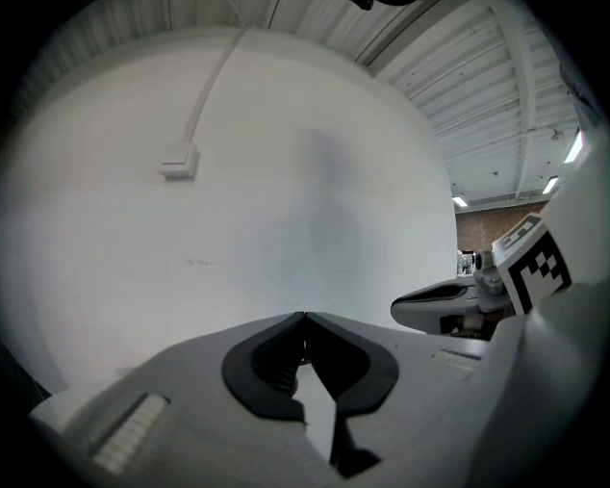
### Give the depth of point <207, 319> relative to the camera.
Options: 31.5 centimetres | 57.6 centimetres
31.5 centimetres

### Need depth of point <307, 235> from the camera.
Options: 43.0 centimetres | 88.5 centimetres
43.0 centimetres

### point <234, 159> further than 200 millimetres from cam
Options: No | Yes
Yes

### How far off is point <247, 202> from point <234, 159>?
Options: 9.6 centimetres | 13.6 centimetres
13.6 centimetres

